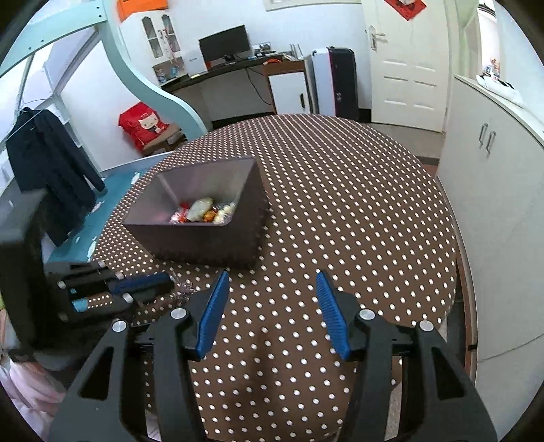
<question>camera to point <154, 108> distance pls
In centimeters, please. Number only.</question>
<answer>72.6</answer>
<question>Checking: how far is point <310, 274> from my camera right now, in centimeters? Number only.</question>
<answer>18.4</answer>
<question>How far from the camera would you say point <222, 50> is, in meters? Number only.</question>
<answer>1.531</answer>
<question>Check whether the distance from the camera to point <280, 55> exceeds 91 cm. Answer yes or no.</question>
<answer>Yes</answer>
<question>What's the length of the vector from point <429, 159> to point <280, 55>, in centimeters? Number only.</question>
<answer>142.8</answer>
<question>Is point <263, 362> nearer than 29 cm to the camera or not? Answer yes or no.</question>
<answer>Yes</answer>
